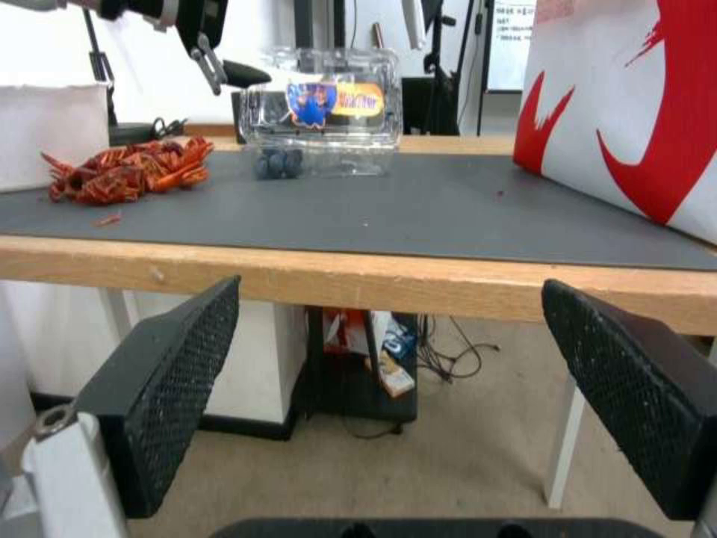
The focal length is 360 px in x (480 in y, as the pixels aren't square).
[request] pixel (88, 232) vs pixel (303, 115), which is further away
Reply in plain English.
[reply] Pixel (303, 115) is the farther one.
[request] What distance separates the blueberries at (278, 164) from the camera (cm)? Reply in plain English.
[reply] I'd say 47.1 cm.
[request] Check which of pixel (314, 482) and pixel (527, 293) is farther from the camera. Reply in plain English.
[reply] Pixel (314, 482) is farther.
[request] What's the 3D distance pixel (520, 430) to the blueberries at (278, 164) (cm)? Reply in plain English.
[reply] Roughly 113.2 cm in a straight line.
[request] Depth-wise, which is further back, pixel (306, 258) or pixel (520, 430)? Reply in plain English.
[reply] I think pixel (520, 430).
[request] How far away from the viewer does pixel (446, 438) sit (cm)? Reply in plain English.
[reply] Close to 121.2 cm.
